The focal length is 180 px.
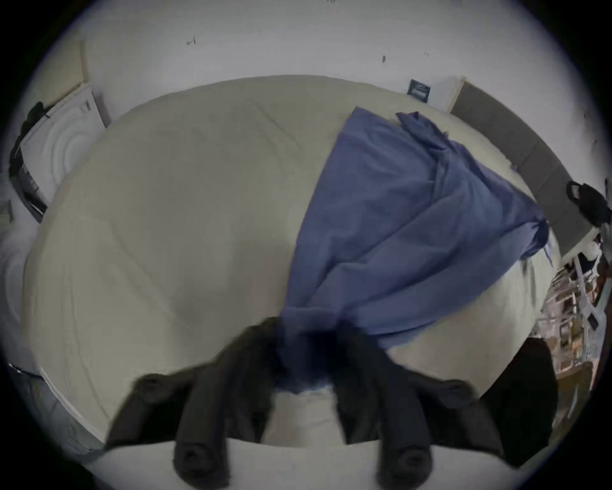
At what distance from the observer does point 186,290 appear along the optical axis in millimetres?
124

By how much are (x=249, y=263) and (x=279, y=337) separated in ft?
0.232

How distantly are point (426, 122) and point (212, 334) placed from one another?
1.684ft

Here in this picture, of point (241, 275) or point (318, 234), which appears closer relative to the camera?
point (241, 275)

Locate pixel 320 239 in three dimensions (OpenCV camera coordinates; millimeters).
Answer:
(12, -6, 155)

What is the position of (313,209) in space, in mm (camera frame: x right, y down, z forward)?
(7, -35, 173)

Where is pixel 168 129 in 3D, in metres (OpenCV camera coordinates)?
(-0.292, -0.245, 0.255)

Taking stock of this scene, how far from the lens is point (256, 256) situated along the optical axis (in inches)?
5.70

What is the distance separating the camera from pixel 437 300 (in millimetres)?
136

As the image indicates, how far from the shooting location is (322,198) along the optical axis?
181 mm

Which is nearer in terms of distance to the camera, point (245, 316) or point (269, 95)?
point (245, 316)

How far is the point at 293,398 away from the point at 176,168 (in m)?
0.288

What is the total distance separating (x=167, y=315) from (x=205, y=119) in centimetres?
36.2

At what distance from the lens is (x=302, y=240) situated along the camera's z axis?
15.5cm

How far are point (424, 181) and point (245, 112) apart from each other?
1.123 feet

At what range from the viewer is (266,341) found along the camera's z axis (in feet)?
0.257

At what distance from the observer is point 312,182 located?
0.193 metres

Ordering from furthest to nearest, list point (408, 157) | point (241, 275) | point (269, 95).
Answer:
point (269, 95) > point (408, 157) > point (241, 275)

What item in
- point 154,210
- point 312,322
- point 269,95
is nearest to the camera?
point 312,322

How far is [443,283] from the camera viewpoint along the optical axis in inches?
5.72

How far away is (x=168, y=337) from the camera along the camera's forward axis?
10.3cm
